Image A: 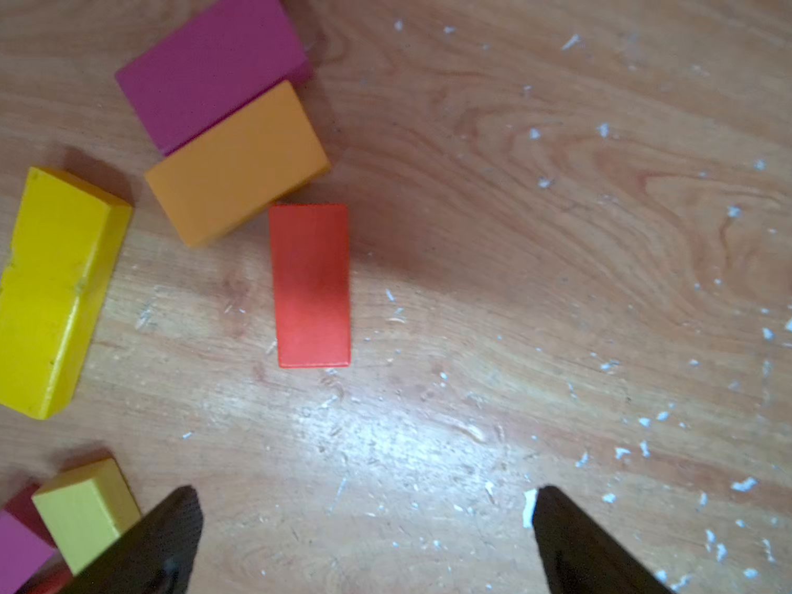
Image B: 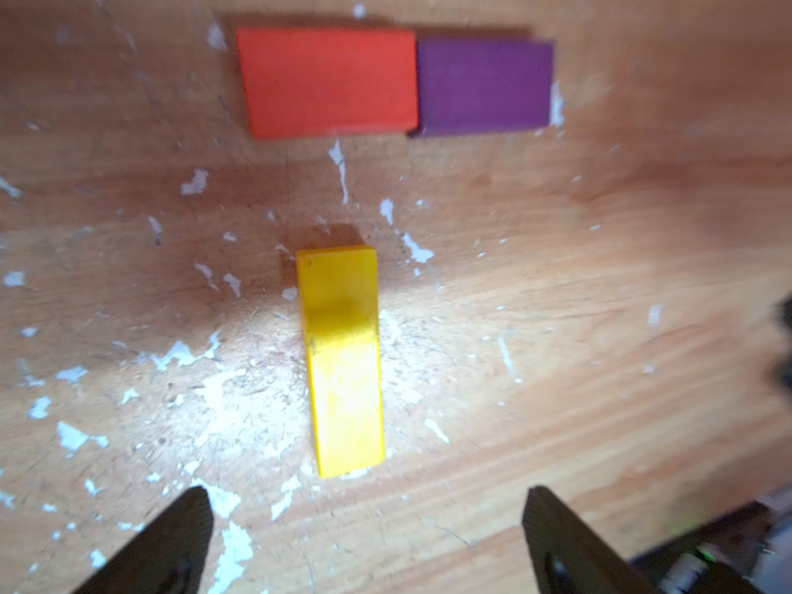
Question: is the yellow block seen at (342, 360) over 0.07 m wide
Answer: No.

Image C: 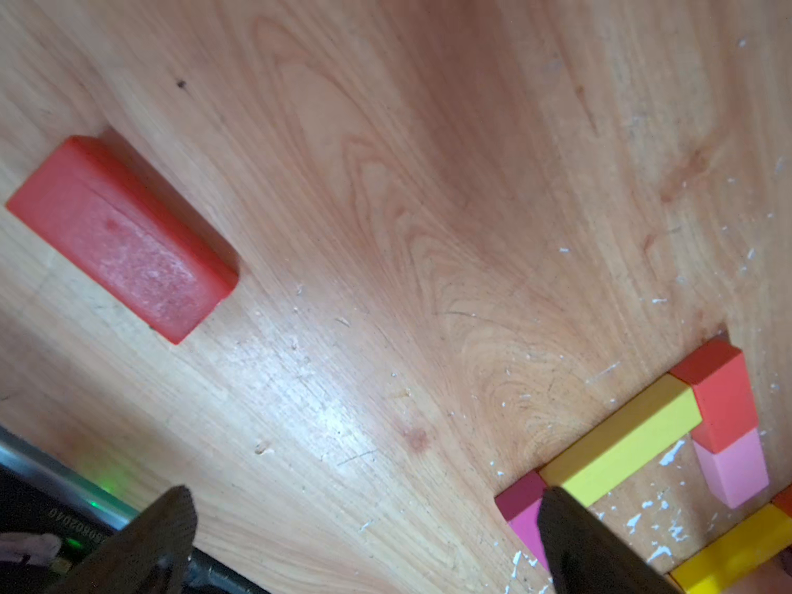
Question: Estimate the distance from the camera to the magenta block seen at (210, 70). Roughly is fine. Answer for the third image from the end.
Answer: About 0.12 m.

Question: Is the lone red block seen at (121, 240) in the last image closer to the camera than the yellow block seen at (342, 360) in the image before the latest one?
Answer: Yes.

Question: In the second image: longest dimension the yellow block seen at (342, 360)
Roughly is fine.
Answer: About 0.09 m.

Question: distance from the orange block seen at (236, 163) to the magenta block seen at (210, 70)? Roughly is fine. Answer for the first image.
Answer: About 0.03 m.

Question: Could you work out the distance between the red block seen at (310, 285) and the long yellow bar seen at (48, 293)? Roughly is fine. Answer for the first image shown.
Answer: About 0.10 m.

